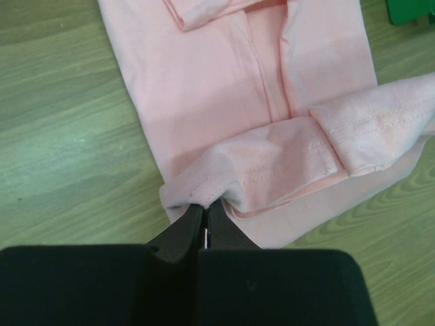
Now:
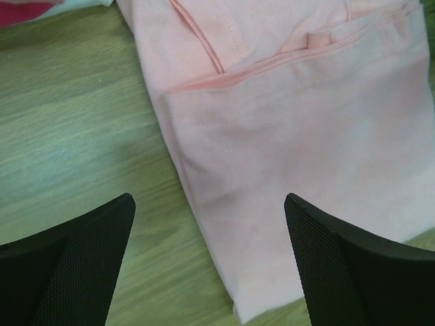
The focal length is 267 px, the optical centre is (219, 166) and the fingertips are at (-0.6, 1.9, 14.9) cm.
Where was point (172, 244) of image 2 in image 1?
[133, 185]
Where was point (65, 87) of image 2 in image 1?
[28, 30]
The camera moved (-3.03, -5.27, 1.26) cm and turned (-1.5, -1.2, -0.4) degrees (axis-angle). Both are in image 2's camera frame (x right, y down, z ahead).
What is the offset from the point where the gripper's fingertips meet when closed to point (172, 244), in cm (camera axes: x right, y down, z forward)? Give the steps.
In image 1: (133, 185)
Lens distortion: small
With the camera's turn undone = (133, 185) rotated by (1.5, 1.2, 0.4) degrees = (139, 177)
Disparity in y = 177 - 244 = -67 px
Pixels from centre = 177 - 166 = 11 px
Depth = (focal length * move down - pixels from centre * move ahead) / disparity = (267 * (-5.27) - 11 * 1.26) / (-67) = (-1407.09 - 13.86) / (-67) = -1420.95 / (-67) = 21.2 cm
Right of the camera = (x - centre x) * depth / focal length = (172 - 219) * 21.2 / 267 = -3.7 cm
Down from the camera = (y - centre y) * depth / focal length = (244 - 166) * 21.2 / 267 = 6.2 cm
From the fingertips = (right, down, depth) - fingertips = (-3.7, 6.2, 21.2) - (-0.6, 1.9, 14.9) = (-3.1, 4.3, 6.3) cm
Between the fingers? no
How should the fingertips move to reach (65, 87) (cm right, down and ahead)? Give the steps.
In image 1: (28, 30)
Lens distortion: small
With the camera's turn undone = (28, 30) rotated by (1.5, 1.2, 0.4) degrees = (35, 22)
Disparity in y = 22 - 87 = -65 px
Pixels from centre = 22 - 166 = -144 px
Depth = (focal length * move down - pixels from centre * move ahead) / disparity = (267 * (-5.27) - (-144) * 1.26) / (-65) = (-1407.09 - (-181.44)) / (-65) = -1225.65 / (-65) = 18.9 cm
Right of the camera = (x - centre x) * depth / focal length = (65 - 219) * 18.9 / 267 = -10.9 cm
Down from the camera = (y - centre y) * depth / focal length = (87 - 166) * 18.9 / 267 = -5.6 cm
From the fingertips = (right, down, depth) - fingertips = (-10.9, -5.6, 18.9) - (-0.6, 1.9, 14.9) = (-10.3, -7.5, 4.0) cm
Between the fingers? no
